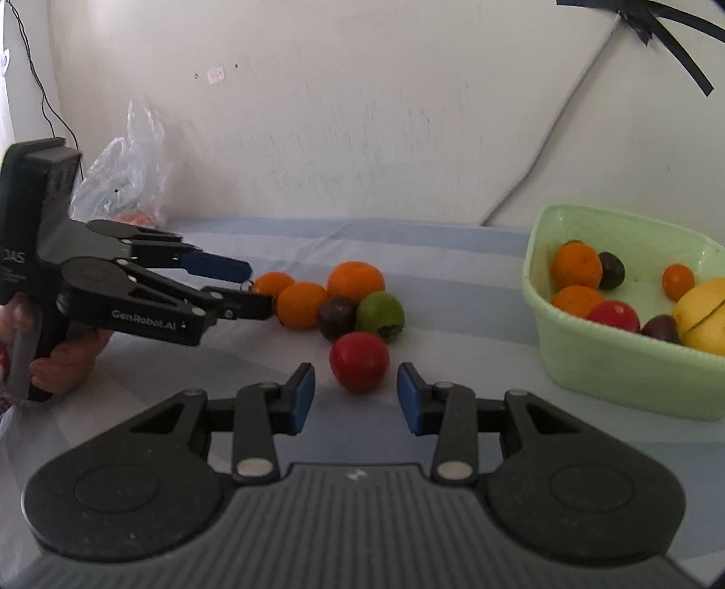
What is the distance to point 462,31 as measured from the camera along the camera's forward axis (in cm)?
23.7

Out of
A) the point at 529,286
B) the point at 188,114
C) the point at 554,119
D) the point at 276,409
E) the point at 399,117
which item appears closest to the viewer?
the point at 276,409

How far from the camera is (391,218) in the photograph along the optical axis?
0.389 m

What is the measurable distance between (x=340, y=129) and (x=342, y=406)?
0.994 ft

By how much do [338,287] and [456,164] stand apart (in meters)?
0.206

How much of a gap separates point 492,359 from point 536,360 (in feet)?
0.083

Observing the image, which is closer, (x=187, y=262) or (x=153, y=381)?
(x=153, y=381)

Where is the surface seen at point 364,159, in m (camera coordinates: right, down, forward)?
(0.008, -0.151, 0.358)

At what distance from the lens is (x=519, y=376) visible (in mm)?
157

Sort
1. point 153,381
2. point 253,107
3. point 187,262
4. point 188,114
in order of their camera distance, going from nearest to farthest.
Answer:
point 153,381 < point 187,262 < point 253,107 < point 188,114

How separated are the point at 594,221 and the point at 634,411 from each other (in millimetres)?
157

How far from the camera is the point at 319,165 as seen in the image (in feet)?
1.254

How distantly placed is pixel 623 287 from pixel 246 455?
265 millimetres

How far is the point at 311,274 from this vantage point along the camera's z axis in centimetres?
27.9

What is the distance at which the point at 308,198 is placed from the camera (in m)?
0.415

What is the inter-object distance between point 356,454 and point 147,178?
0.510m

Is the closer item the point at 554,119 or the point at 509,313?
the point at 509,313

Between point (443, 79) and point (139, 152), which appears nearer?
point (443, 79)

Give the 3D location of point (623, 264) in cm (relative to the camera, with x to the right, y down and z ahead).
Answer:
(21.1, -2.3, 20.5)

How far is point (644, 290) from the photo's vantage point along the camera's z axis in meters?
0.188

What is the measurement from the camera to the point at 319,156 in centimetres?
37.4

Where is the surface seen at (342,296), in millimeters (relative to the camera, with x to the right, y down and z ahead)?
(-8, 2, 199)

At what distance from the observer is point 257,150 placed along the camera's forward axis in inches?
15.71
